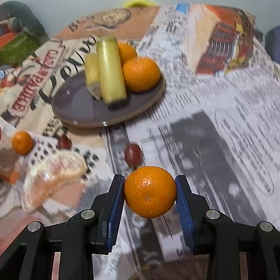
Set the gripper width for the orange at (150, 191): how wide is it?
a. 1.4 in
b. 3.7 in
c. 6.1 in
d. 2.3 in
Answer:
a
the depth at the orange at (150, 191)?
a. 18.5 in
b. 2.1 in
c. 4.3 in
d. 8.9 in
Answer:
c
